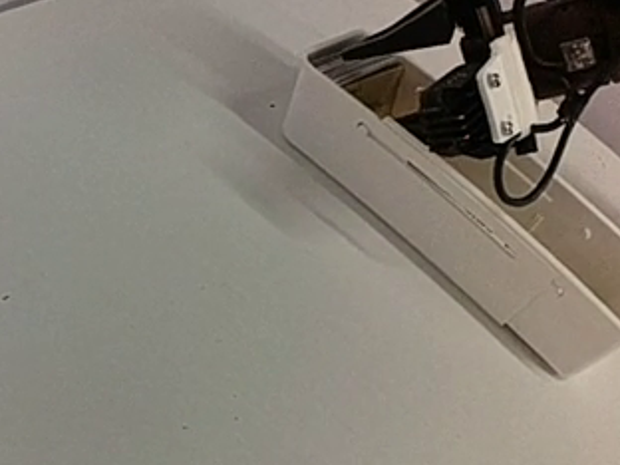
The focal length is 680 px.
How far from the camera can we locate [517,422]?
0.367 metres

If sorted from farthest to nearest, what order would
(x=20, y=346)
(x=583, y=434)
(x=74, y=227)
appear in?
(x=583, y=434), (x=74, y=227), (x=20, y=346)

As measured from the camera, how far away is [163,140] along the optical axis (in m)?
0.400

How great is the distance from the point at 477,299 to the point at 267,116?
7.29 inches

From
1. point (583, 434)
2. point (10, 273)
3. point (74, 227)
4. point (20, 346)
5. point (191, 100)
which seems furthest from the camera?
point (191, 100)

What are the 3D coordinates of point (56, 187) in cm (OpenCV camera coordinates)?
(-13.3, -2.5, 33.9)

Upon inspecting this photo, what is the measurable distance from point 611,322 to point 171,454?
0.253 m

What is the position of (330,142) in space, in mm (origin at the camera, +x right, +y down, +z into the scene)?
(14, -57, 427)

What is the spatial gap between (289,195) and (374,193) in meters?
0.055

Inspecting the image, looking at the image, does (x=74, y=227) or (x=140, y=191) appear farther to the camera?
(x=140, y=191)

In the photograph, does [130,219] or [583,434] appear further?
[583,434]

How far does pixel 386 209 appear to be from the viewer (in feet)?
1.393

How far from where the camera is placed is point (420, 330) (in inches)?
14.98

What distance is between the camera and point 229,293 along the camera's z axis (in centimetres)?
34.1

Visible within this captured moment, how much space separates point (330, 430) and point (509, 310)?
149 millimetres

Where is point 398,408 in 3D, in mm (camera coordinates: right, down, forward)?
(47, 88, 337)

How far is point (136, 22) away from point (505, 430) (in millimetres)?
376

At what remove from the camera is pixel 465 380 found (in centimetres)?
37.0

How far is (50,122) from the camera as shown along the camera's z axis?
372 mm

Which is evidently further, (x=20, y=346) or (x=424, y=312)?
(x=424, y=312)

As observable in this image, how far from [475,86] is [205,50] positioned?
0.237 meters

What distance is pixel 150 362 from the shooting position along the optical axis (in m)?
0.294

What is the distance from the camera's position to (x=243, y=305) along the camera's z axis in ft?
1.114
